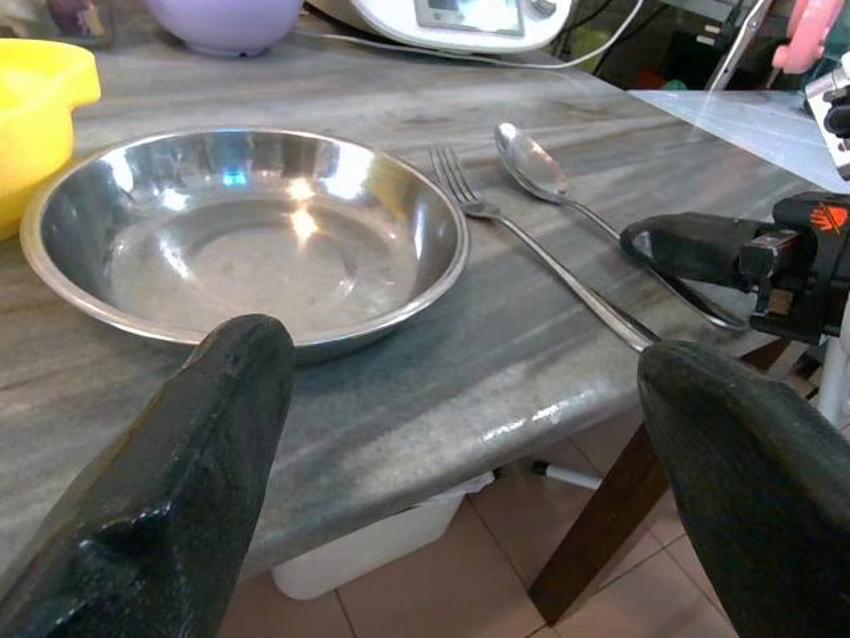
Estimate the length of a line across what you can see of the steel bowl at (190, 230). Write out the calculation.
Real size ≈ 15.6 cm
Opposite edges: (29, 207), (462, 270)
Size in the image = √((462 - 29)² + (270 - 207)²) = 438 px
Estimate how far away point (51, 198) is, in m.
0.194
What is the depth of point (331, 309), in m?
0.219
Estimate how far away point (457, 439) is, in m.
0.183
